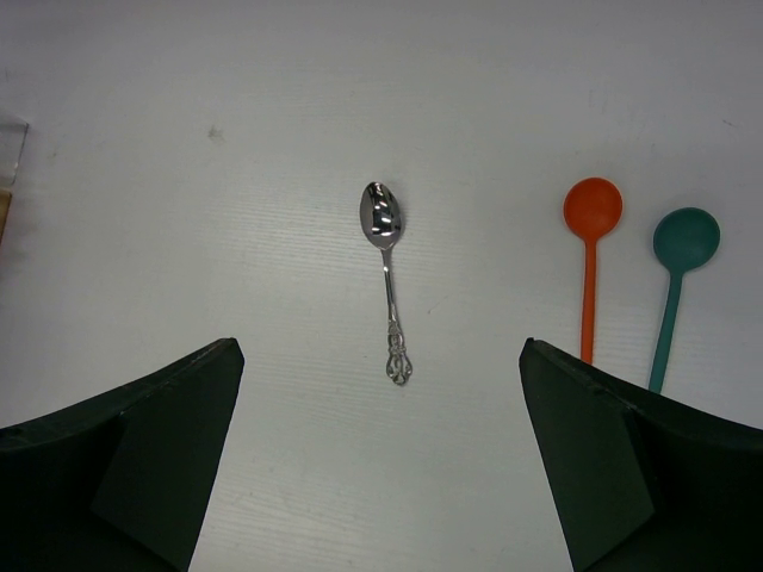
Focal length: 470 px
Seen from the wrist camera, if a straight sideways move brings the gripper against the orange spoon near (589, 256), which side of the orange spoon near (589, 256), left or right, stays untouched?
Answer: Right
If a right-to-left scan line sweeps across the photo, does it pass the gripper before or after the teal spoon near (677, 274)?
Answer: After
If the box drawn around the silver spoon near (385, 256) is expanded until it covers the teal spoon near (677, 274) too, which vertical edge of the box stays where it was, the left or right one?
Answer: Left
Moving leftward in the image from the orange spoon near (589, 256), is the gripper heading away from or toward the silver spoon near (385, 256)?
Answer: Toward
